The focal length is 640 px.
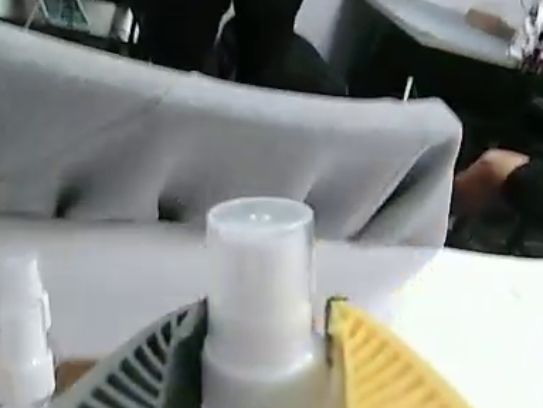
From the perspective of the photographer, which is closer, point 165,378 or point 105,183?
point 165,378

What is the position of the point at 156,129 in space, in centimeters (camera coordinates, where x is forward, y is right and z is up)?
(53.0, -9.5, 6.2)

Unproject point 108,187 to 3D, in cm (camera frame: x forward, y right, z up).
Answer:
(55.9, -14.2, 1.4)

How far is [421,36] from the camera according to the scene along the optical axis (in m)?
1.88

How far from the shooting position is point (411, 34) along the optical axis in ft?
6.24

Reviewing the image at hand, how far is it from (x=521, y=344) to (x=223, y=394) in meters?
0.53

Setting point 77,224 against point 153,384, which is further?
point 77,224

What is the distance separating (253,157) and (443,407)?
48.5cm

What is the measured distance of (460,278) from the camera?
64.9 centimetres

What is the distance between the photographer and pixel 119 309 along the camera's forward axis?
49.0 centimetres

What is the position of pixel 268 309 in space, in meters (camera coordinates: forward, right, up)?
(0.109, 0.000, -0.018)

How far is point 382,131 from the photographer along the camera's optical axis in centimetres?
58.0

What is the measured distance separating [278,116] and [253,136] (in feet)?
0.10

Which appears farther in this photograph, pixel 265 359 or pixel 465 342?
pixel 465 342

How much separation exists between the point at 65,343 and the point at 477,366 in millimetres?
328

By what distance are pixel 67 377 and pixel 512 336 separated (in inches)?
15.79

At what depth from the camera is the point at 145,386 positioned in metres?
0.10

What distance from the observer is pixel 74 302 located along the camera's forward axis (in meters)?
0.48

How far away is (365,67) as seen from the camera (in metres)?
2.25

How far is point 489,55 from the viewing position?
185.0 cm

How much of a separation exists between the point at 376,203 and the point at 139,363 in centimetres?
54.4
